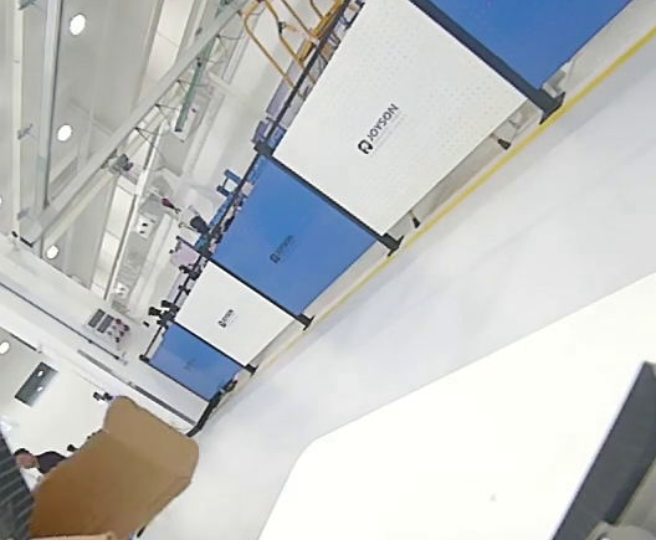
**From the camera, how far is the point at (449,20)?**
10.3 feet

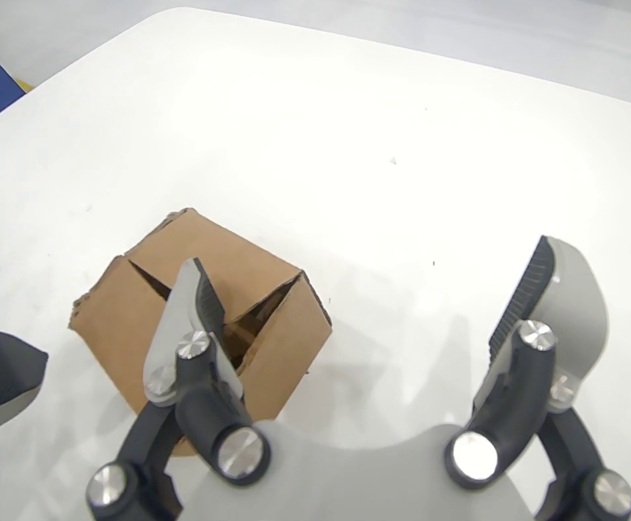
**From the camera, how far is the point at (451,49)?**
4.8 feet

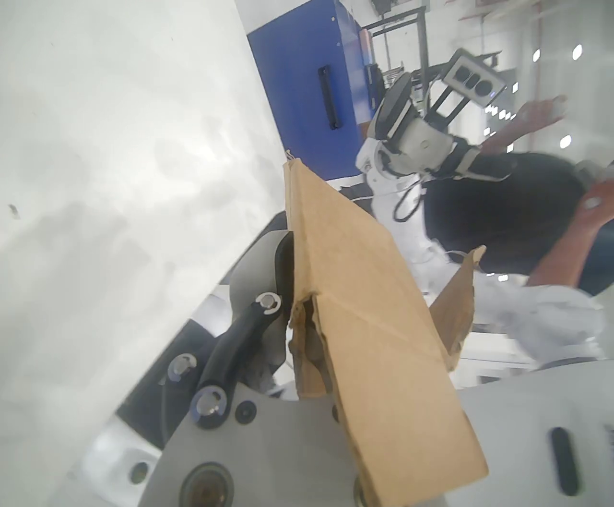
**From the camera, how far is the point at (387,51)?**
13.0 feet

